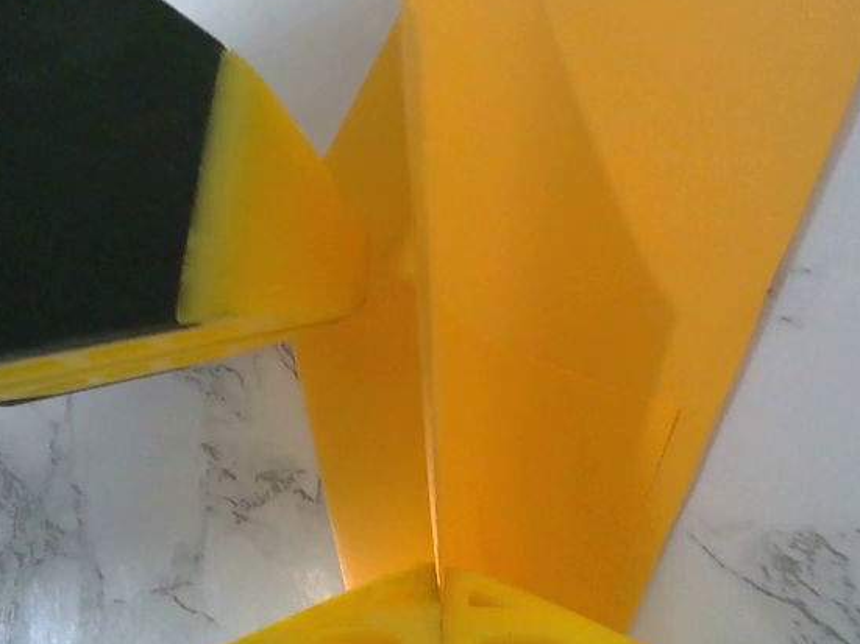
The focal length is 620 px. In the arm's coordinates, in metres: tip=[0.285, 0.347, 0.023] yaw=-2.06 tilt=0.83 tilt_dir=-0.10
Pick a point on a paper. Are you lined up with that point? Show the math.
Paper: pixel (564, 264)
Spot straight below the gripper: (465, 596)
Offset right in the image ~ 0.021 m
Offset up in the image ~ 0.054 m
Image right, in the arm's axes = (cos(yaw), sin(yaw)) = (cos(-2.06), sin(-2.06)) = (-0.470, -0.883)
Image up, in the arm's axes = (-sin(yaw), cos(yaw)) = (0.883, -0.470)
Move = offset right * image right + offset up * image up = 0.021 * (-0.470, -0.883) + 0.054 * (0.883, -0.470) = (0.038, -0.044) m
New position = tip + move = (0.285, 0.347) + (0.038, -0.044) = (0.323, 0.303) m
Distance to move = sqrt(0.038**2 + (-0.044)**2) = 0.058 m
Lined up (within 0.02 m)? 0.058 >= 0.02, so no
